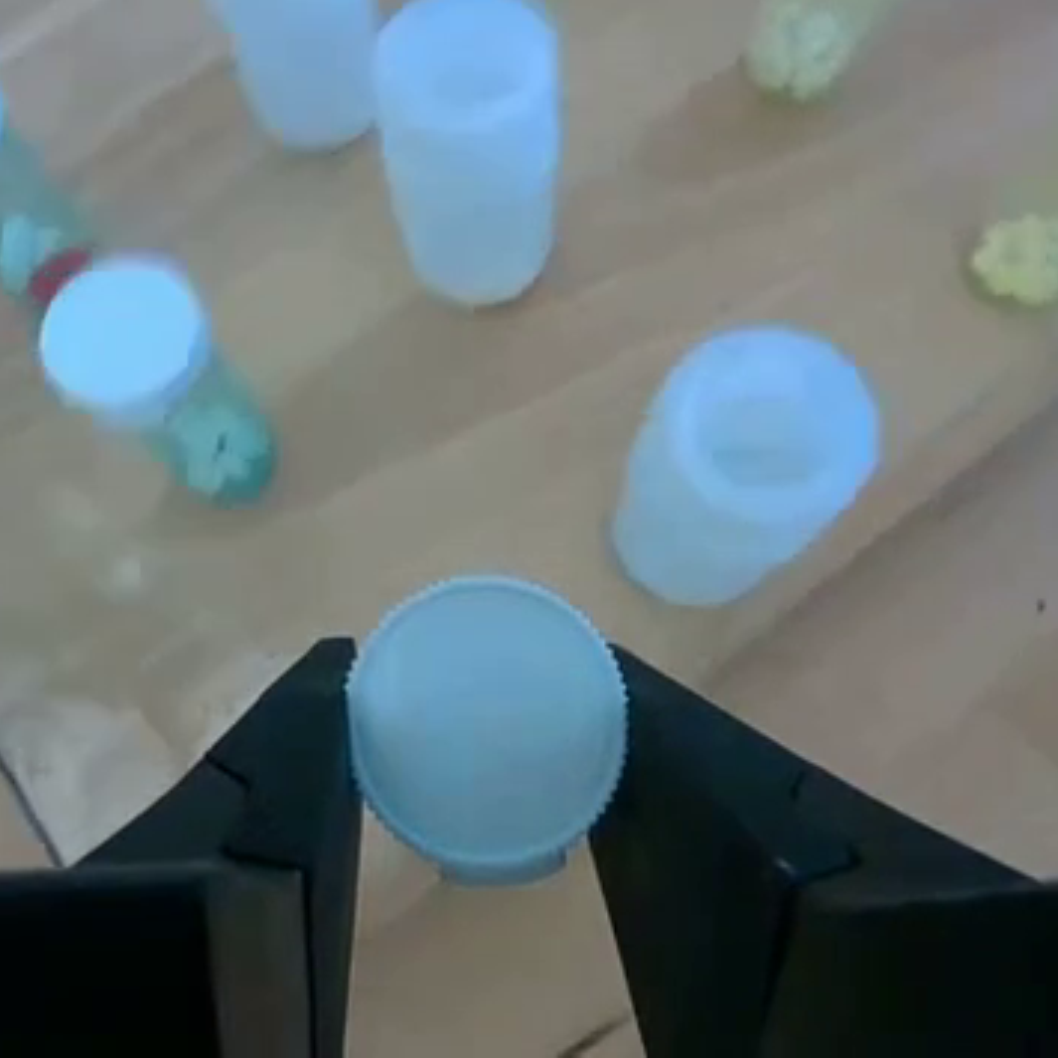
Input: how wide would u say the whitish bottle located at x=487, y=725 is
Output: Looks like 2.6 cm.
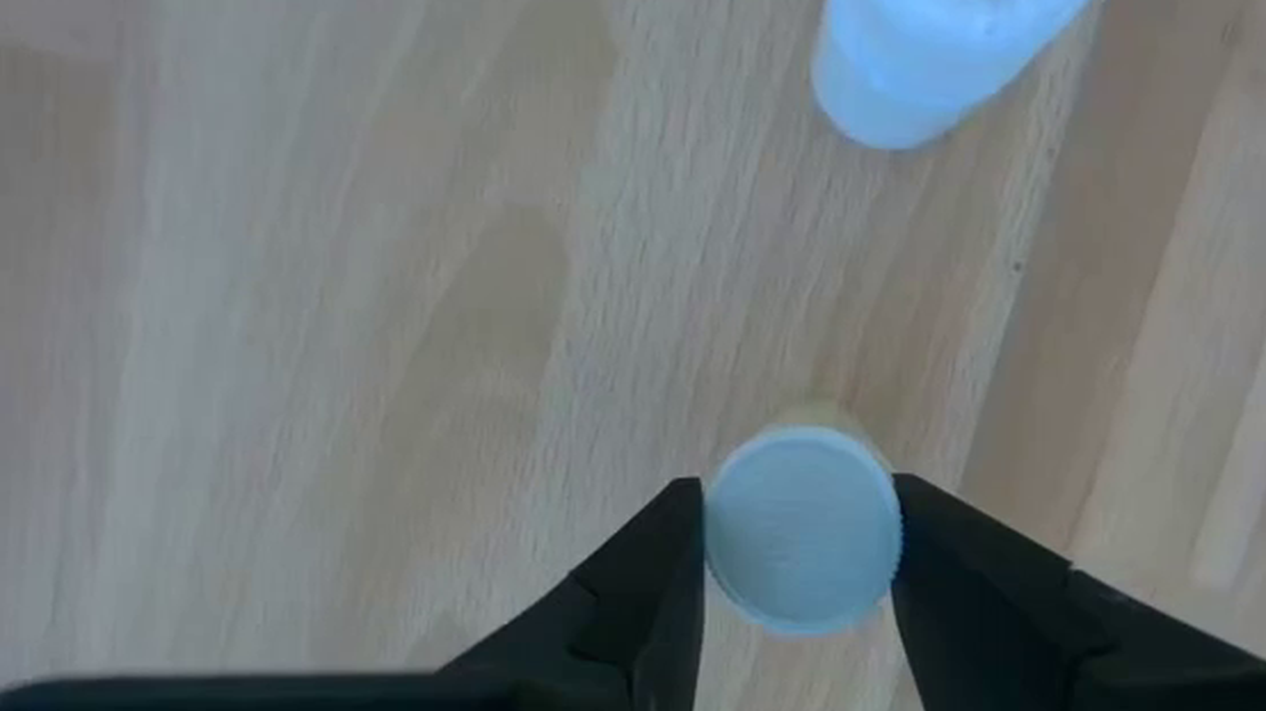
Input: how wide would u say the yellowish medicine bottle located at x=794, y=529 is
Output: Looks like 2.8 cm.
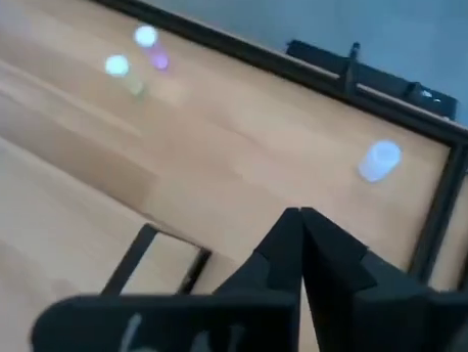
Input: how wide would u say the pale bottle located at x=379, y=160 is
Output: Looks like 3.3 cm.
